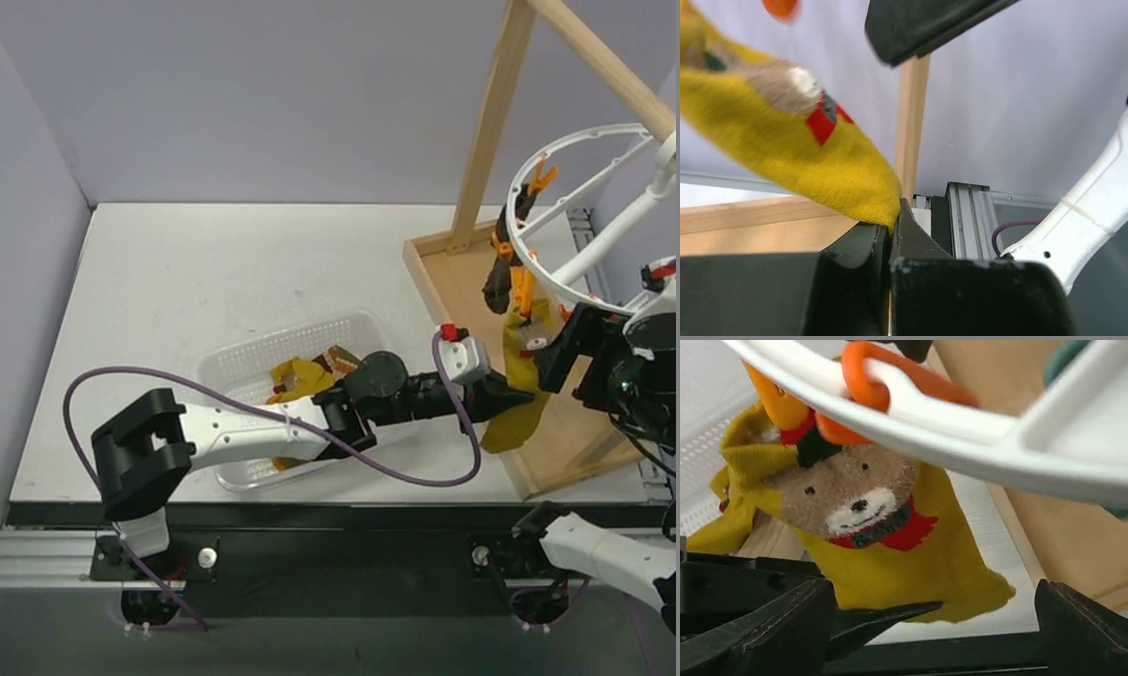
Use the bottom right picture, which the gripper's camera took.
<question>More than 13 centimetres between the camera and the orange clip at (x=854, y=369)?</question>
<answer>no</answer>
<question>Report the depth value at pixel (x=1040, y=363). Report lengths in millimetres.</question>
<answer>Along the camera's viewing axis, pixel (x=1040, y=363) is 522 millimetres out.</answer>
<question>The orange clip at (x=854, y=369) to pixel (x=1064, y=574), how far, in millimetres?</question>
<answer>The distance from the orange clip at (x=854, y=369) to pixel (x=1064, y=574) is 447 millimetres.</answer>
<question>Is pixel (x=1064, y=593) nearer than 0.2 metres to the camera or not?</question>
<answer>yes</answer>
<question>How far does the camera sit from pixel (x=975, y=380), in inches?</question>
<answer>Pixel (x=975, y=380) is at a depth of 21.4 inches.</answer>
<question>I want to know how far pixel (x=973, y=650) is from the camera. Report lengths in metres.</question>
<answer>The distance between the lens and pixel (x=973, y=650) is 0.506 metres.</answer>
